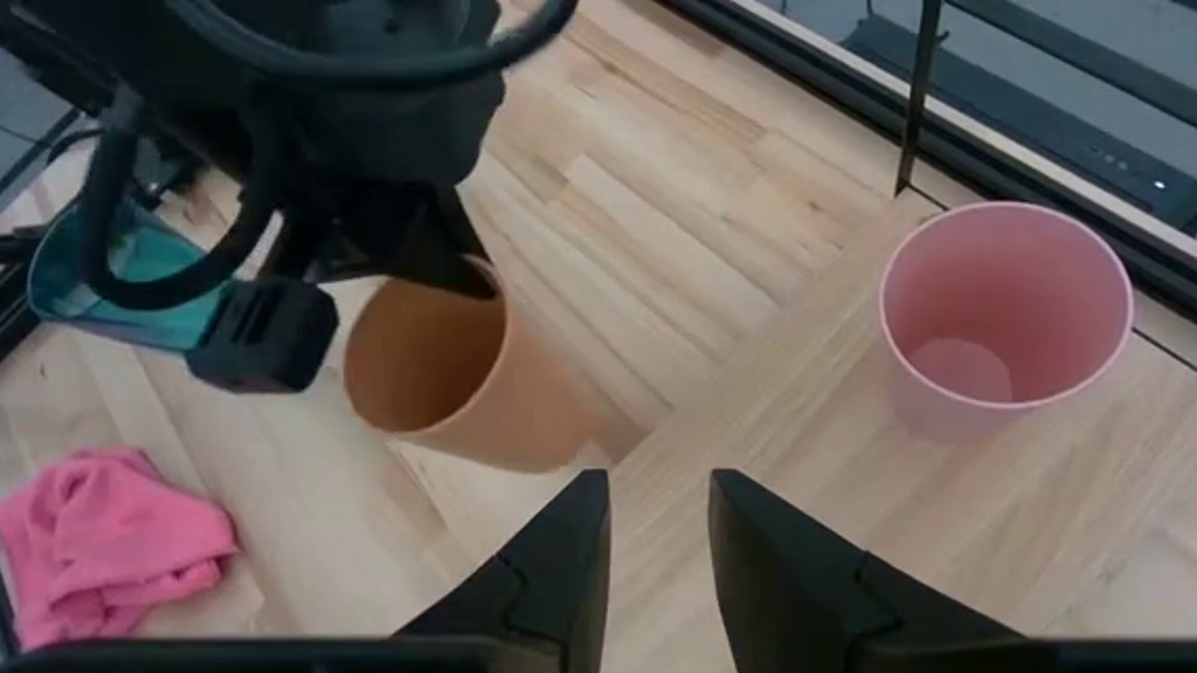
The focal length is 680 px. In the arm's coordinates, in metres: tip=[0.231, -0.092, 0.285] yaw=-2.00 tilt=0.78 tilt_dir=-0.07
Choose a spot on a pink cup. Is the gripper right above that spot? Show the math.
Pink cup: at (1002, 313)
Where the gripper would land: (799, 593)
Offset right in the image: about 0.107 m
Offset up in the image: about 0.116 m
Image right, in the arm's axes = (cos(yaw), sin(yaw)) = (cos(-2.00), sin(-2.00)) = (-0.416, -0.909)
Image up, in the arm's axes = (-sin(yaw), cos(yaw)) = (0.909, -0.416)
Move = offset right * image right + offset up * image up = 0.107 * (-0.416, -0.909) + 0.116 * (0.909, -0.416) = (0.061, -0.146) m
Goal = tip + move = (0.231, -0.092) + (0.061, -0.146) = (0.292, -0.238) m
Length of the move = sqrt(0.061^2 + (-0.146)^2) = 0.158 m
Lined up (within 0.02 m)? 0.158 >= 0.02, so no
